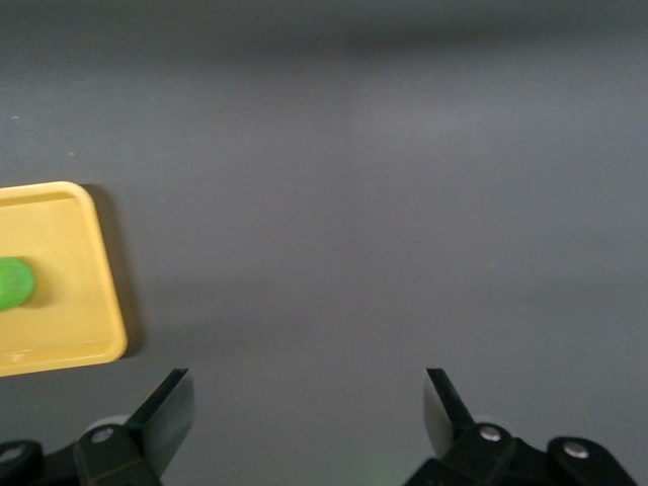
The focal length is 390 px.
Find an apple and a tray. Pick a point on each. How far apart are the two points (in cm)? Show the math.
Apple: at (15, 282), depth ≈ 53.5 cm
Tray: at (76, 315), depth ≈ 58.0 cm
Difference in the image plane ≈ 7.6 cm
Depth difference = 58.0 - 53.5 = 4.5 cm
Straight-line distance = √(difference in the image plane² + depth difference²) = √(7.6² + 4.5²) = 8.8 cm
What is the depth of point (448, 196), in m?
0.57
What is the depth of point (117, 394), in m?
0.61
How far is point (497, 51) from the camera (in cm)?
53.6
